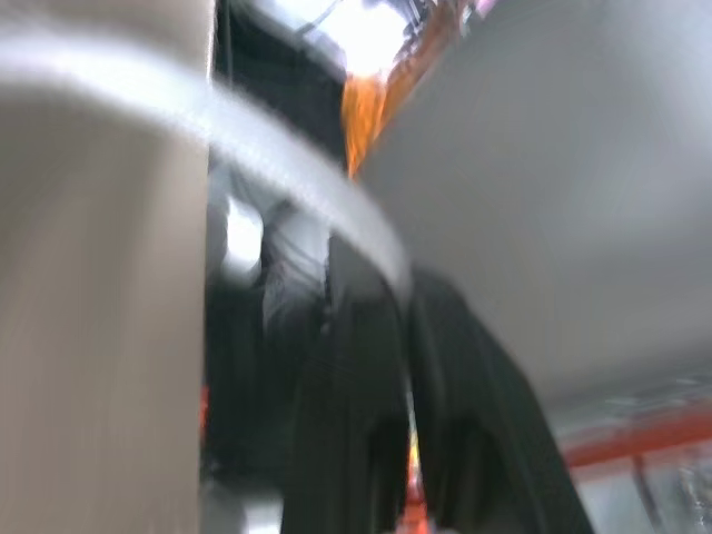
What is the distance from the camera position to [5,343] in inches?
4.85

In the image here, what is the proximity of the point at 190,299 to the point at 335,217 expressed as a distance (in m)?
0.123

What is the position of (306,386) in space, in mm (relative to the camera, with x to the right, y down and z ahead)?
(-8, 18, 64)

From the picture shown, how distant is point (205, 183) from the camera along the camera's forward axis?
0.217 m

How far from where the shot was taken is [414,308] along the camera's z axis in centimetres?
7.4

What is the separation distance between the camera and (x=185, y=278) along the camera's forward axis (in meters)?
0.179

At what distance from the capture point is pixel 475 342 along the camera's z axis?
6.8cm

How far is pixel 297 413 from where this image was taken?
0.062 meters

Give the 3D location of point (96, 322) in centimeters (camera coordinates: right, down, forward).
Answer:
(-8.7, 1.9, 14.4)

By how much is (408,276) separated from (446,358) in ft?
0.059

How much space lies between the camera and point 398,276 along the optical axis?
78 mm

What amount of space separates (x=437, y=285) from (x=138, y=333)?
4.72 inches

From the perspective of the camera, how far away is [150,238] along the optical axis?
176mm

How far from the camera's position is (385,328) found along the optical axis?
69 mm

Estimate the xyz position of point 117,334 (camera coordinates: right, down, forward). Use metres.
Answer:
(-0.082, 0.024, 0.147)
